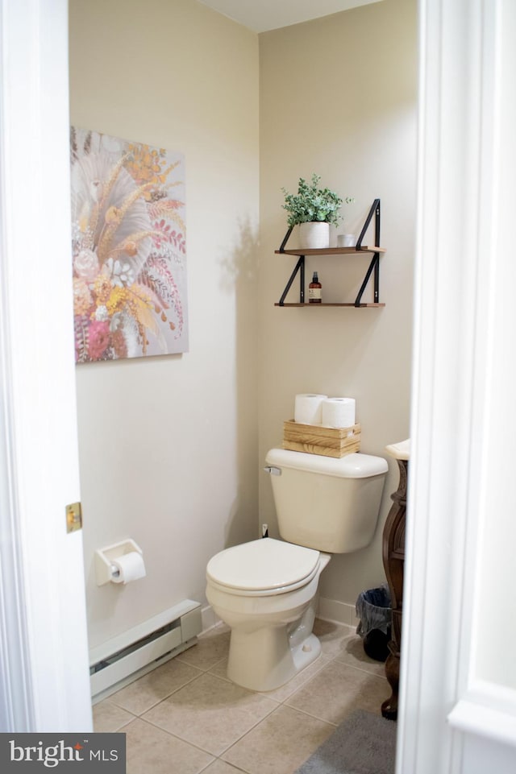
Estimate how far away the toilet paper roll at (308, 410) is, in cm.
276.0
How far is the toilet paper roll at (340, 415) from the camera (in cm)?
267.8
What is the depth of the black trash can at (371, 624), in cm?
260.0
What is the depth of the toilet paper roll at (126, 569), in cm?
232.0
